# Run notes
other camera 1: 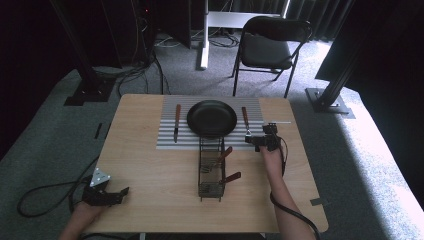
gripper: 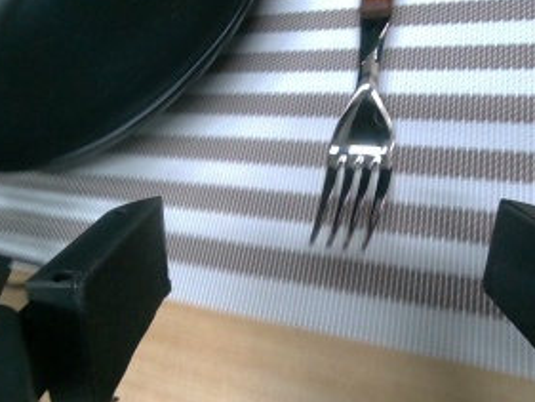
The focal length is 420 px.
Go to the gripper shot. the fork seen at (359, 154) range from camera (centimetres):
15.3
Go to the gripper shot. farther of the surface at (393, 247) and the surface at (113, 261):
surface at (393, 247)
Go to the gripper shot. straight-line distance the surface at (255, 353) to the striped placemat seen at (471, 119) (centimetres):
11.3
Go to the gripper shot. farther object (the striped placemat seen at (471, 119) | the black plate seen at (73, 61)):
black plate
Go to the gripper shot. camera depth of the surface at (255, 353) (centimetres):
14.3
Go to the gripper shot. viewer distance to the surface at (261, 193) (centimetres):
16.4
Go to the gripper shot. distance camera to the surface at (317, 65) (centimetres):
17.7
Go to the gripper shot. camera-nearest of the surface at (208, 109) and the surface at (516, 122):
surface at (516, 122)
